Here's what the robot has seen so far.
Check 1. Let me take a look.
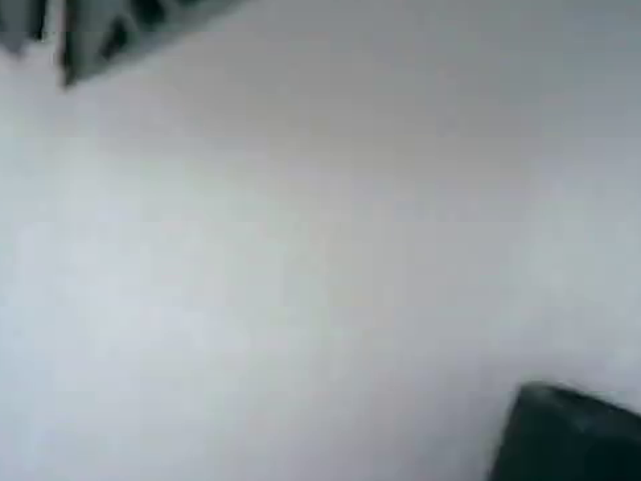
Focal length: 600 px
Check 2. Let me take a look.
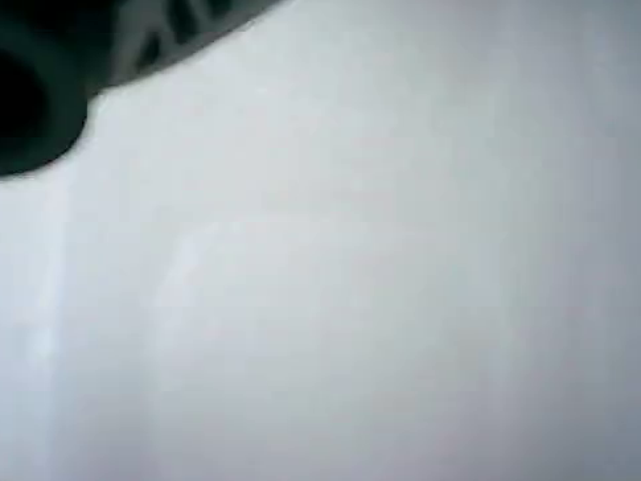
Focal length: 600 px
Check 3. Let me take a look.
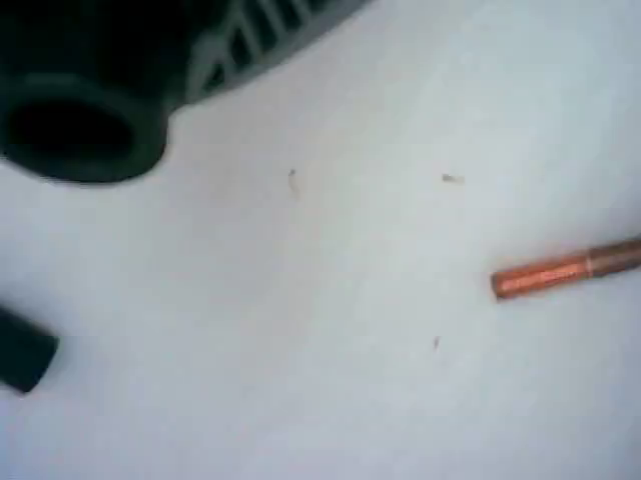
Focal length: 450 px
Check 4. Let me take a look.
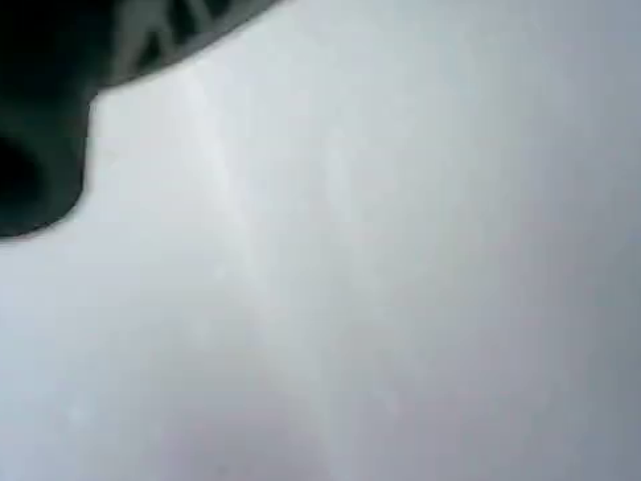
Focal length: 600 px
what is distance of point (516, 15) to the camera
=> About 204 millimeters
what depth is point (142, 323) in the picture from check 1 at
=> About 154 millimeters
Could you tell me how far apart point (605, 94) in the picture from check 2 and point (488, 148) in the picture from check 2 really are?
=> About 42 millimeters
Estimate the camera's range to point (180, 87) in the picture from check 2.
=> About 199 millimeters
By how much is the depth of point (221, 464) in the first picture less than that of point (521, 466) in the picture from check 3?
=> 63 millimeters
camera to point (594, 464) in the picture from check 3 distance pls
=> About 210 millimeters
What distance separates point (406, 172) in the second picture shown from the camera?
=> About 211 millimeters
